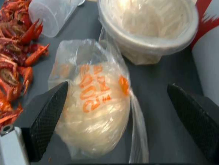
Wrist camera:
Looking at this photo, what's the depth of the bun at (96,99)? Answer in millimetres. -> 109
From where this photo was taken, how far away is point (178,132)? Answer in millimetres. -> 151
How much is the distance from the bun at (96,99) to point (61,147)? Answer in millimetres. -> 66
